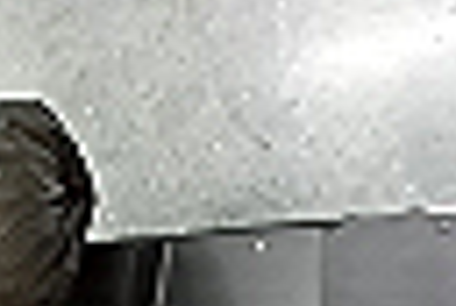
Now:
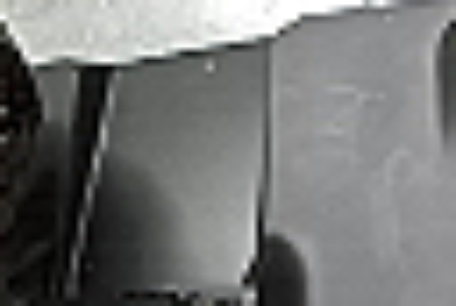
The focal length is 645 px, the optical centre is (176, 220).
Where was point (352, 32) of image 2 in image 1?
[404, 241]
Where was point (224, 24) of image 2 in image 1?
[285, 182]
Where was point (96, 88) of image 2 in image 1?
[149, 271]
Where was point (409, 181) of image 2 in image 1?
out of view
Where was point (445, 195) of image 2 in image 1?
out of view
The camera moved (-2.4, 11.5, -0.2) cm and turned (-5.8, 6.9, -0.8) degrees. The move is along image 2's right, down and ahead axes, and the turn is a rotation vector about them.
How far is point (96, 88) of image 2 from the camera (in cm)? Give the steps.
Same point in image 1: (149, 271)
Lens distortion: small
With the camera's turn undone = (149, 271) rotated by (5.8, -6.9, 0.8) degrees = (70, 205)
Shift in y = 205 − 88 = 117 px
Pixels from centre = 205 − 220 = -15 px
Depth = (focal length × move down − pixels from centre × move ahead) / shift = (645 × 11.5 − (-15) × (-0.2)) / 117 = (7417.5 − 3) / 117 = 7414.5 / 117 = 63.4 cm
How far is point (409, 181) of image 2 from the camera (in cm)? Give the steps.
Same point in image 1: out of view, so can't triangulate
Estimated depth ≈ 44.1 cm
